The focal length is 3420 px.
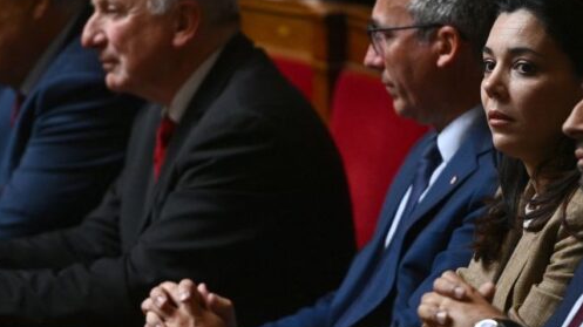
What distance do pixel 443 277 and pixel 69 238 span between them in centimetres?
253

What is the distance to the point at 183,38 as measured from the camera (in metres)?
6.30

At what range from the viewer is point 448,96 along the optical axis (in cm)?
552

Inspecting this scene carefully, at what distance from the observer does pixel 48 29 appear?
288 inches

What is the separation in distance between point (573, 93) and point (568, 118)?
1.35 ft

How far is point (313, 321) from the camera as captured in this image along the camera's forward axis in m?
5.82

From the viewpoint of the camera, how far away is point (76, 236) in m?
6.61

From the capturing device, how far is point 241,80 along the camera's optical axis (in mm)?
6138

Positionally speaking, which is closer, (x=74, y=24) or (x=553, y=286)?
(x=553, y=286)

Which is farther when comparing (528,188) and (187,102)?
(187,102)

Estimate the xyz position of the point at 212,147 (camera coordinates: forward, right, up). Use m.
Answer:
(5.97, -0.14, 0.03)

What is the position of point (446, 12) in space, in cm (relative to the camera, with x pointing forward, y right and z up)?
(554, 25, 25)

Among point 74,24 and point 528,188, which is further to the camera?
point 74,24

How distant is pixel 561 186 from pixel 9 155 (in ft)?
9.35

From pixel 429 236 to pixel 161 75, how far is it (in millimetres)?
1151

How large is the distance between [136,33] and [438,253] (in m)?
1.26

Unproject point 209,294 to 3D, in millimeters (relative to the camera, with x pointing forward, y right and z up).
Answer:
(5357, -128, -205)

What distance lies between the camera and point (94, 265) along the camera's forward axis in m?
6.04

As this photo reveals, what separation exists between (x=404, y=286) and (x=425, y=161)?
0.31 m

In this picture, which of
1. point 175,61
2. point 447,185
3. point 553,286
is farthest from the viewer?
point 175,61

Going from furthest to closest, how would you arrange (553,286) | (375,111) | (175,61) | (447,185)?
(375,111) > (175,61) > (447,185) > (553,286)

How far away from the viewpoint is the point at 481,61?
5455mm

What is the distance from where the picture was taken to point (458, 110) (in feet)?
18.2
